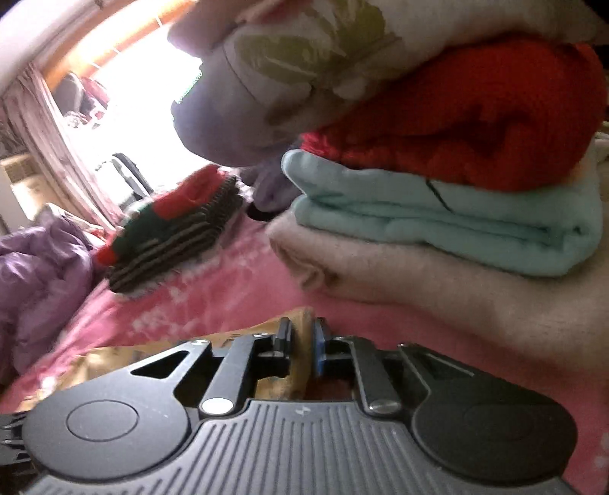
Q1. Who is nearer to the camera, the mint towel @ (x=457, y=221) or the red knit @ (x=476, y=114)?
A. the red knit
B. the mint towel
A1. A. the red knit

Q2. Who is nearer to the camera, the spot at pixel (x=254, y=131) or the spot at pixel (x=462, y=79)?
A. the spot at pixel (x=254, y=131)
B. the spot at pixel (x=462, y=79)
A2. B. the spot at pixel (x=462, y=79)

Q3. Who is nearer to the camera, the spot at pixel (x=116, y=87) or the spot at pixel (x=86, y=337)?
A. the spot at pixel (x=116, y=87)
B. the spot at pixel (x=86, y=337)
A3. B. the spot at pixel (x=86, y=337)

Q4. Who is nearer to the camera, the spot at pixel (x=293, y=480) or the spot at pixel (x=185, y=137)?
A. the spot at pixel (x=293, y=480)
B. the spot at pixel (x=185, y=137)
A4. A. the spot at pixel (x=293, y=480)

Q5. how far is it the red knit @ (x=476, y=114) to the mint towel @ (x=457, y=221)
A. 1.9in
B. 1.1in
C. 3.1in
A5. A. 1.9in

